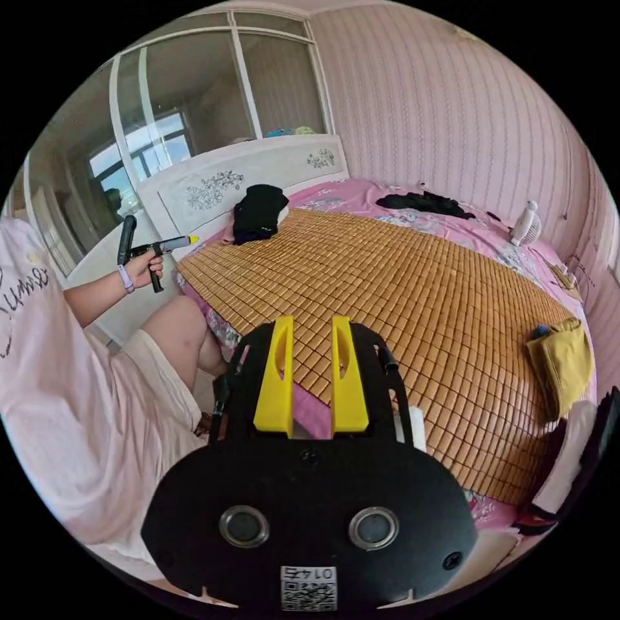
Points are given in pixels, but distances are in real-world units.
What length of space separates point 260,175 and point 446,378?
152.8 centimetres

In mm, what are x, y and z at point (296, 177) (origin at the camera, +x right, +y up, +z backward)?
(-118, 1168, -1267)

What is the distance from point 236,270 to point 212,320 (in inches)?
9.37

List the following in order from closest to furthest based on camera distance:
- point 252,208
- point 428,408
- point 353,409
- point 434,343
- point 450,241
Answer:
point 353,409
point 428,408
point 434,343
point 450,241
point 252,208

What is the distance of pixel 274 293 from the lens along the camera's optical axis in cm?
55.1

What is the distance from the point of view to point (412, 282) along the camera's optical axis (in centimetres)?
50.3

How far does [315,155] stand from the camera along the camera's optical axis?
1.295 meters

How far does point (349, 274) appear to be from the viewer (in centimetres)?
56.0

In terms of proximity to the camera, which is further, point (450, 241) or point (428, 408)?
point (450, 241)

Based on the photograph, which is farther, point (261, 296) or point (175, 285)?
point (175, 285)

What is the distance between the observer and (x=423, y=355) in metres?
0.348

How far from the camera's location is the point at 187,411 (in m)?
0.324

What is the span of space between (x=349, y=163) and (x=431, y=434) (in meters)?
2.350

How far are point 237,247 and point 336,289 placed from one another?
0.611 metres

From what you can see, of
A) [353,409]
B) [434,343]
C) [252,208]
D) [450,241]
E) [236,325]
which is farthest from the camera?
[252,208]

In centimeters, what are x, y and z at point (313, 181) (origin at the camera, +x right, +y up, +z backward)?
(2.6, 123.1, -139.3)

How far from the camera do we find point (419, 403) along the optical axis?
28.5cm

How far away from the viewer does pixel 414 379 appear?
1.048 ft

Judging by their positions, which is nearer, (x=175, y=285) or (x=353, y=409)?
(x=353, y=409)

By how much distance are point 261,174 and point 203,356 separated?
50.24 inches

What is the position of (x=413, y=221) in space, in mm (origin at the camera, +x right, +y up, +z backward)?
(544, 502, -796)

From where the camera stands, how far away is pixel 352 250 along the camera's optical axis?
64.9cm

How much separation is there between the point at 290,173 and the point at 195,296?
1262 millimetres
